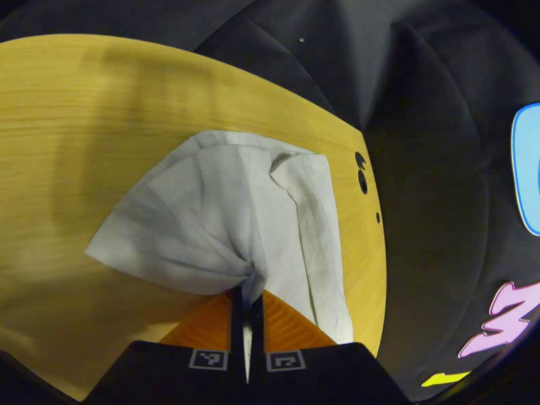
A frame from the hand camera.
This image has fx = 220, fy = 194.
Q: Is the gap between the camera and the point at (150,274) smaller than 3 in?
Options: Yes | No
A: No
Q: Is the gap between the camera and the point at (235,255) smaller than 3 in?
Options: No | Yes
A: No
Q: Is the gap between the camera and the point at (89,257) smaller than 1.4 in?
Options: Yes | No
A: No
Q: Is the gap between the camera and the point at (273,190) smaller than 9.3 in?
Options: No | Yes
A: Yes
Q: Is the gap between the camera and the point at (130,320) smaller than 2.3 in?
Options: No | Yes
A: No
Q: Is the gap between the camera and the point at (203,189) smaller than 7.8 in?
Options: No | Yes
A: Yes
